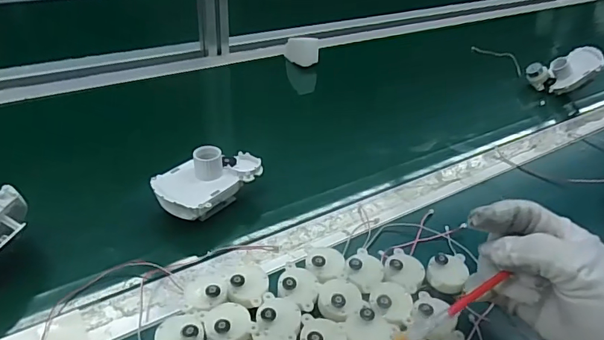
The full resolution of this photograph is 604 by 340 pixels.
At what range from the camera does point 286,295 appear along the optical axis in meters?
0.34

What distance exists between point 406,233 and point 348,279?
10.2cm

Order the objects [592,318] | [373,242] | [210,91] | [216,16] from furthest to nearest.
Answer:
[210,91] > [216,16] > [373,242] > [592,318]

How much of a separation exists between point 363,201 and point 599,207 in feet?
0.85

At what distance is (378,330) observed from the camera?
0.32 metres

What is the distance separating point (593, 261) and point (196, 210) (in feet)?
0.99

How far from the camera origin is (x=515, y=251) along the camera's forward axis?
276 mm

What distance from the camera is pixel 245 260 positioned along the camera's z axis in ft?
1.31

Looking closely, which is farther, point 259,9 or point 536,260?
point 259,9

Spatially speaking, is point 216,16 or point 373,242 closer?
point 373,242

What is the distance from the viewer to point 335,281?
0.35m

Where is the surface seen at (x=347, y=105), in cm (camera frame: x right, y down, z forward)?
(10.3, -14.7, 102.6)

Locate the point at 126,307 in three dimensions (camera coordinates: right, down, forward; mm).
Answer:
(-137, 107, 352)

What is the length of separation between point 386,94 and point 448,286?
0.72 meters

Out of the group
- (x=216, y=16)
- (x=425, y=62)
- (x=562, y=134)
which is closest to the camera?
(x=562, y=134)

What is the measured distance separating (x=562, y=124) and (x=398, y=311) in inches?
18.16

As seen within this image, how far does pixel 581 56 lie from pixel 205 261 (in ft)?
2.13

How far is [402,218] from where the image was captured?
453 mm

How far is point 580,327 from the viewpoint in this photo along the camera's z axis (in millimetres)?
273

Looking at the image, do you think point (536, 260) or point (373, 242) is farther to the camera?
point (373, 242)

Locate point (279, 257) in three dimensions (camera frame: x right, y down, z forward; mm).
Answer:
(-20, 79, 406)

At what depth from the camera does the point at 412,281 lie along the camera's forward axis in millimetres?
355

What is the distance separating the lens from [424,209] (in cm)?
46.6
